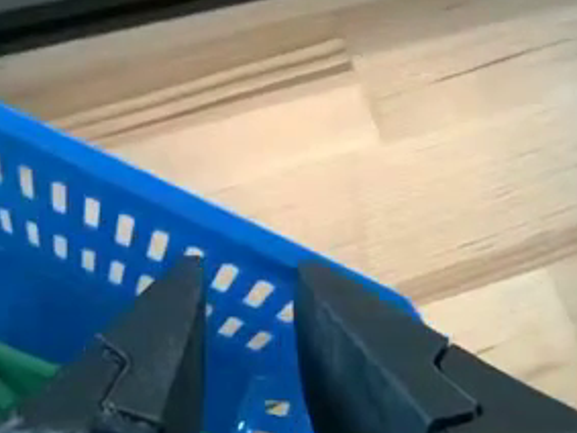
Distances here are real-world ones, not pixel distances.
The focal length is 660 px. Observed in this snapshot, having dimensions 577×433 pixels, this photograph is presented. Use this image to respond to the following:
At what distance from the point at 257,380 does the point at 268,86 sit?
80 millimetres

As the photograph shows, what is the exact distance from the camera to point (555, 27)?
214 mm

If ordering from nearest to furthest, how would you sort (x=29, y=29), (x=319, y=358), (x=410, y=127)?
1. (x=319, y=358)
2. (x=29, y=29)
3. (x=410, y=127)

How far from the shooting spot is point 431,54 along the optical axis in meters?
0.202

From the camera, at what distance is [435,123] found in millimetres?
196

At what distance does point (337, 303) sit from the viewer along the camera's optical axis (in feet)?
0.289

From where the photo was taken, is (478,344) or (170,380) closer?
(170,380)

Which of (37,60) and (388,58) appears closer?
(37,60)

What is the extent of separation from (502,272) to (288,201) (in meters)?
0.060

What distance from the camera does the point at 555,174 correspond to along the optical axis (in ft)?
0.654

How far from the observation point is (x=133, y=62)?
180mm

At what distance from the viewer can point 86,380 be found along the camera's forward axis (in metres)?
0.065

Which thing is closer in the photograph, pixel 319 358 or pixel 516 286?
pixel 319 358

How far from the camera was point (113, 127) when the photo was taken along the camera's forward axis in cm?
17.4

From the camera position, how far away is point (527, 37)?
211mm

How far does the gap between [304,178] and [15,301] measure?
82 mm

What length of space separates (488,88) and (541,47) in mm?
24

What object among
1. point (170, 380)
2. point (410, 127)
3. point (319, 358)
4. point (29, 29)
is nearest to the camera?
point (170, 380)

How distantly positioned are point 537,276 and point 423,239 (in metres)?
0.032

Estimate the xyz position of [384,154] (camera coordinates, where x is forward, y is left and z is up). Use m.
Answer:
(0.189, -0.026, 0.018)

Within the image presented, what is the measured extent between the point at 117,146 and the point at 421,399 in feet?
0.416

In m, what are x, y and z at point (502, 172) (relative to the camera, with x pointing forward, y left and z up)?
(0.196, -0.059, 0.013)

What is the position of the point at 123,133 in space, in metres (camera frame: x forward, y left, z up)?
(0.174, 0.045, 0.022)
